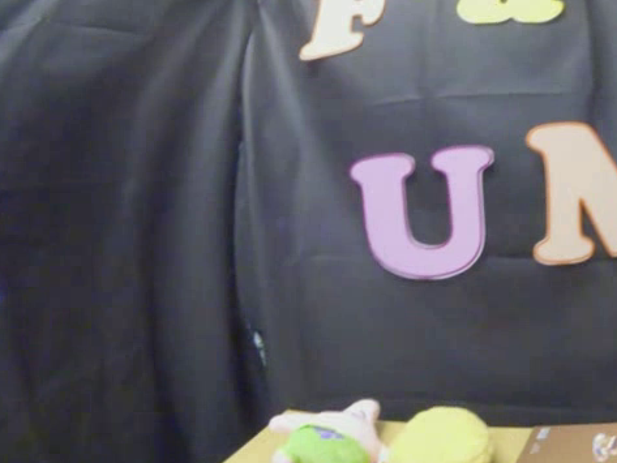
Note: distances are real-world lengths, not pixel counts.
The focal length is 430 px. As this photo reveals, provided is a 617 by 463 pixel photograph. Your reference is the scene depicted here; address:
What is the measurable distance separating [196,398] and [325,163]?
0.714m

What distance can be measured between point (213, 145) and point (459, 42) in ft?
2.019

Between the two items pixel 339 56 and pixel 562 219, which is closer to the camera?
pixel 562 219

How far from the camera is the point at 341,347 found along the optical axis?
0.964 metres

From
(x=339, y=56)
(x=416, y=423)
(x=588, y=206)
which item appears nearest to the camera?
(x=416, y=423)

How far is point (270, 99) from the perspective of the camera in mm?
1066

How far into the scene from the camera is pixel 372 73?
94.7cm

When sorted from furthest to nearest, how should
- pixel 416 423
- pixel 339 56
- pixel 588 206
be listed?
pixel 339 56 > pixel 588 206 > pixel 416 423

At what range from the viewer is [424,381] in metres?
0.857

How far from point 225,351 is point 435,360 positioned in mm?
516

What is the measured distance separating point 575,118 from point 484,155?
0.675ft

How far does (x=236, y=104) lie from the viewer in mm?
1072

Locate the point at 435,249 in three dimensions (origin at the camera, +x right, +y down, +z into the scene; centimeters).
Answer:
(26.0, 4.2, 85.6)

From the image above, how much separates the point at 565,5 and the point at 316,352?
1.088 metres

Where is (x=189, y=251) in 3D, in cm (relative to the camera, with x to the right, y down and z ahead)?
(-29.0, 3.9, 100.9)

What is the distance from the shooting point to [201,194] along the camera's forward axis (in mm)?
1021

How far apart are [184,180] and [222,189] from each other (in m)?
0.101

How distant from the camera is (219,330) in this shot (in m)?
1.022

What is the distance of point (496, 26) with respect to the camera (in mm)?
796

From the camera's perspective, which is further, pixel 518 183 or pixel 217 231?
pixel 217 231

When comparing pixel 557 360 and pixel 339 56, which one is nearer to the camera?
pixel 557 360

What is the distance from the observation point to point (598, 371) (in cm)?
65.8

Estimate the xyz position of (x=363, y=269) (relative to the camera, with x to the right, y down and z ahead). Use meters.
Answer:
(0.121, 0.095, 0.937)
